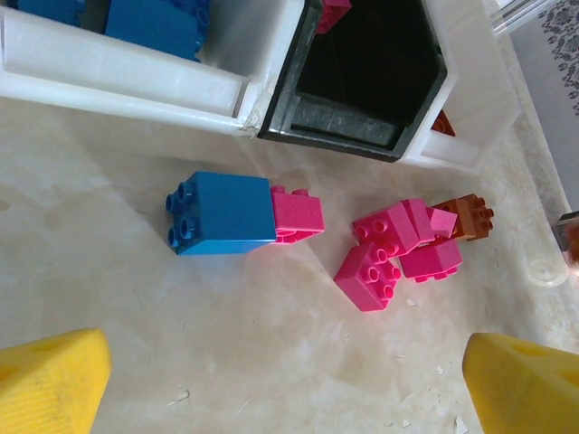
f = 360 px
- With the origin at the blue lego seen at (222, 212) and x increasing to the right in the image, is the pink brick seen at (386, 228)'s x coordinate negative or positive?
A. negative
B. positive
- B
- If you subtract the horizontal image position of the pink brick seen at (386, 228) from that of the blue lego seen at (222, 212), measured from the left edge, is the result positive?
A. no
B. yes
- A
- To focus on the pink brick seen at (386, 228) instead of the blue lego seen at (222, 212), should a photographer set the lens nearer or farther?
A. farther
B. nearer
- A
